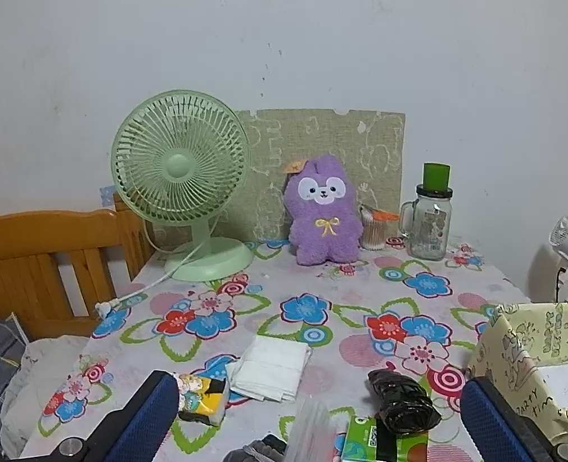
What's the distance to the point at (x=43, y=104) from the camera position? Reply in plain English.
The point at (x=43, y=104) has a depth from the camera of 65.4 cm.
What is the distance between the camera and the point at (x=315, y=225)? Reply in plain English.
From the lens, the point at (x=315, y=225) is about 63.5 cm away.
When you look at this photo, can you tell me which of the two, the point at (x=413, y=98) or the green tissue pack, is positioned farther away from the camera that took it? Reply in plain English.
Between the point at (x=413, y=98) and the green tissue pack, the object deeper in the scene is the point at (x=413, y=98).
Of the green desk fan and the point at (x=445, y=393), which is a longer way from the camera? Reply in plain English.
Comparing the point at (x=445, y=393) and the green desk fan, the more distant object is the green desk fan.
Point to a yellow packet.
(x=202, y=397)
